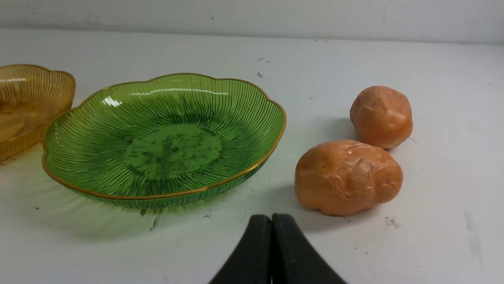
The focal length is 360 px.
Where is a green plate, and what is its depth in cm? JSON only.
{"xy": [167, 138], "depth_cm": 42.9}
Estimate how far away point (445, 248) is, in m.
0.294
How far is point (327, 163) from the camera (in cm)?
29.5
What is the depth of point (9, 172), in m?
0.380
